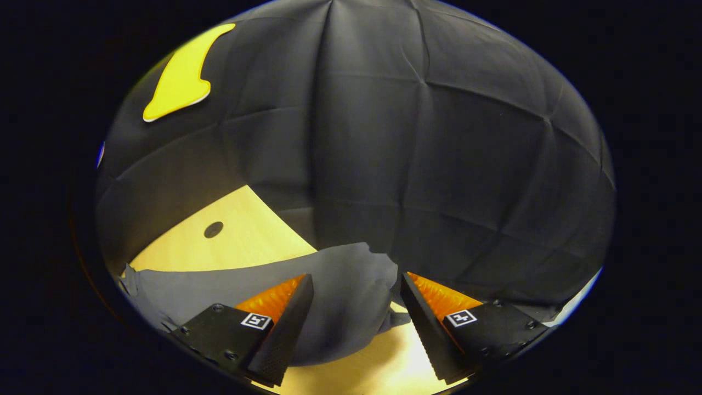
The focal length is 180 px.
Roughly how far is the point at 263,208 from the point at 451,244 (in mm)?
545

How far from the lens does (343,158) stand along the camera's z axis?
1.494ft

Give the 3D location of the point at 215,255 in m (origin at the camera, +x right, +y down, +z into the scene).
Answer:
(-0.256, 0.115, 0.241)

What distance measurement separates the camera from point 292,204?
558 mm

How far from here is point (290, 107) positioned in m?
0.402

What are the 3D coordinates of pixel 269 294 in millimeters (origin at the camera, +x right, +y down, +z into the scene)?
(-61, 78, 102)

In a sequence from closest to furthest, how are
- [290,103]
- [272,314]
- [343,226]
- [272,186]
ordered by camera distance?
[272,314] → [290,103] → [272,186] → [343,226]

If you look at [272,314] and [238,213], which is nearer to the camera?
[272,314]

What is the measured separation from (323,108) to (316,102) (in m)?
0.037

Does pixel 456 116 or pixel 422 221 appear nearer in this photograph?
pixel 456 116

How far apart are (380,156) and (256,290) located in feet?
1.345

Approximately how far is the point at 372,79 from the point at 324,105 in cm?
14.7

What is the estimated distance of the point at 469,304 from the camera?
0.073 m

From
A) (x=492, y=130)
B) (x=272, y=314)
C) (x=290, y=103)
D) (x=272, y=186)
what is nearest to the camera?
(x=272, y=314)

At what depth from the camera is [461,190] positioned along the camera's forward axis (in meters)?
0.391

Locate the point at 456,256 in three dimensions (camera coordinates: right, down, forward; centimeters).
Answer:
(34.6, 20.7, 49.0)

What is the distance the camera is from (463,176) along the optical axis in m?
0.375

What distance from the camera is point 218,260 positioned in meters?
0.232

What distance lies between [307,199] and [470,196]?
1.634ft

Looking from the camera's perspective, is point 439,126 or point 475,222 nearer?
point 439,126

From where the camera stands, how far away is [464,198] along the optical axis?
1.303 feet

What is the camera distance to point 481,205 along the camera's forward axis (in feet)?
1.253

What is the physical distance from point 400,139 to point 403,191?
0.509 feet
